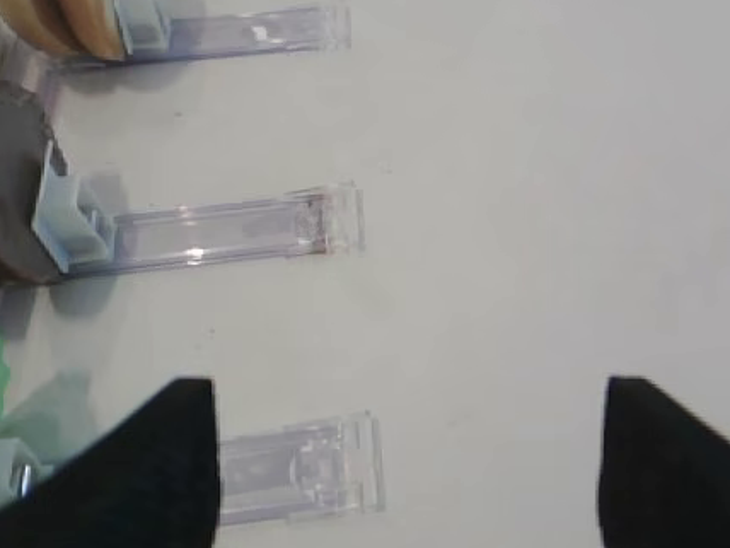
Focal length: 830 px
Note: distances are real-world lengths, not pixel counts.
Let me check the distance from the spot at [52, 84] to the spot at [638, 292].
~34.1 centimeters
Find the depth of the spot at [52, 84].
~48.3 centimeters
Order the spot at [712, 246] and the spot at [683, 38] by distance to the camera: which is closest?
The spot at [712, 246]
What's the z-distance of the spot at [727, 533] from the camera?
~7.8 centimeters
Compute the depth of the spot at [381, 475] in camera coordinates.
~33.5 centimeters
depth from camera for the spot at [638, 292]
~37.4 centimeters
